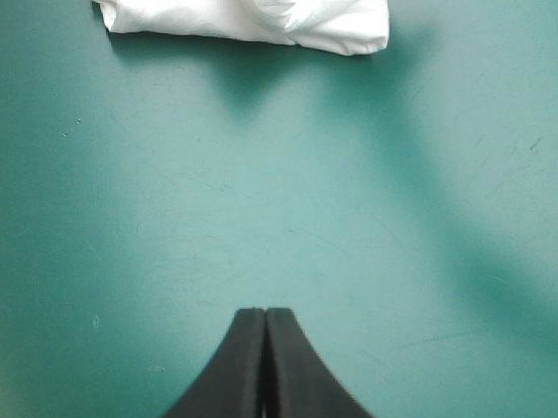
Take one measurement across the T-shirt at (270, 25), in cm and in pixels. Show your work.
Physical size: about 21.6 cm
Endpoints: (105, 25), (388, 25)
Size in pixels = 388 - 105 = 283 px
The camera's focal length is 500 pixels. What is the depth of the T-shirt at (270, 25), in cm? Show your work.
Distance from the camera = focal length * physical size / size in pixels = 500 * 21.6 / 283 = 38.2 cm
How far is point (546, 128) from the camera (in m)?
0.42
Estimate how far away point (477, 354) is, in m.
0.36
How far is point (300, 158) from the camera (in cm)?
37.6
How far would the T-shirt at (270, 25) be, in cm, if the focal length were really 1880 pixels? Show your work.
Distance from the camera = focal length * physical size / size in pixels = 1880 * 21.6 / 283 = 143.5 cm
